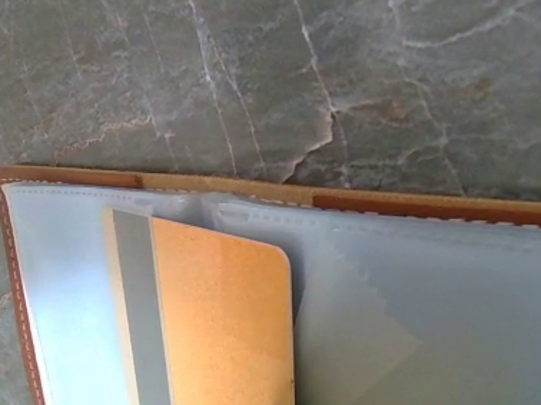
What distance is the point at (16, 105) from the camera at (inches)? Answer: Depth: 5.5 inches.
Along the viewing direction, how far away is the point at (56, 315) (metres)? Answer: 0.145 metres or so.
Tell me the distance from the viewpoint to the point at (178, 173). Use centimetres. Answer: Maybe 11.1 centimetres.
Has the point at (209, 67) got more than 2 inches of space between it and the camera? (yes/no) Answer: yes
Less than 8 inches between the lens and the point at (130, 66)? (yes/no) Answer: yes
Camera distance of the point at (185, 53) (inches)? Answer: I'd estimate 4.0 inches.
